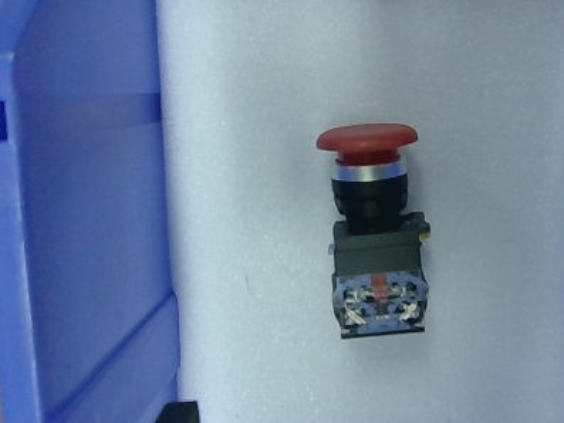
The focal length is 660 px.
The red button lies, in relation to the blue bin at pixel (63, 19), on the right side of it in the image.
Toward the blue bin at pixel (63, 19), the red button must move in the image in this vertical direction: up.
